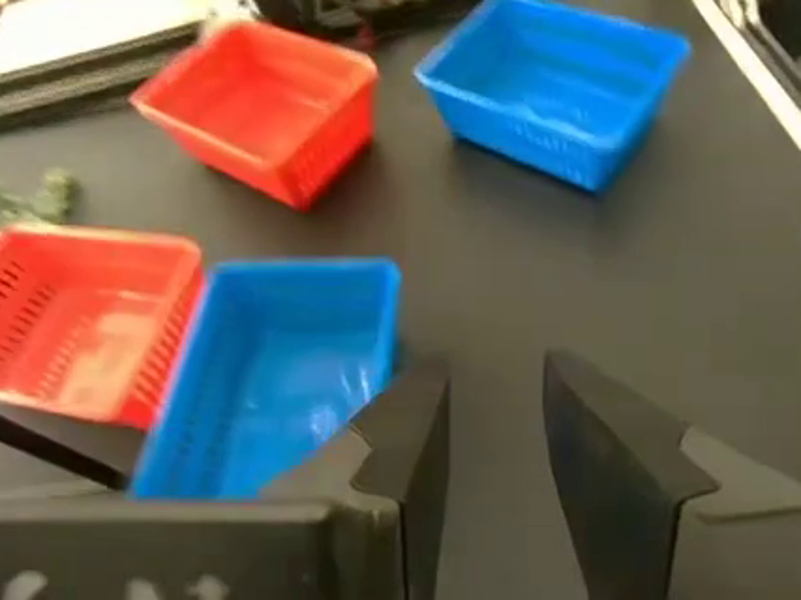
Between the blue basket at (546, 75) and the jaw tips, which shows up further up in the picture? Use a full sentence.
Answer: In the picture, the blue basket at (546, 75) appears further up.
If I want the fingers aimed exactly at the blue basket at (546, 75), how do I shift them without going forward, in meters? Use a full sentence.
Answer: Depth aside, aligning with the blue basket at (546, 75) needs a move of 0.071 m to the right and 0.035 m up.
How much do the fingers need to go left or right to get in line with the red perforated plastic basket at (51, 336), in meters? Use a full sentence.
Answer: Lining my fingers up with the red perforated plastic basket at (51, 336) takes a sideways move of 0.281 m to the left.
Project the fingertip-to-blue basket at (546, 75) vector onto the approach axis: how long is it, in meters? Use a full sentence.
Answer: In the gripper's forward direction, the gap from the tips to the blue basket at (546, 75) measures 0.408 m.
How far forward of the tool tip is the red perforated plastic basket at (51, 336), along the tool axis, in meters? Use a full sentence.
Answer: The forward offset of the red perforated plastic basket at (51, 336) from the gripper's fingertips along the gripper's pointing direction is 0.277 m.
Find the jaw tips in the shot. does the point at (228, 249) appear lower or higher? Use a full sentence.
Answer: In the shot, the point at (228, 249) appears higher than the jaw tips.
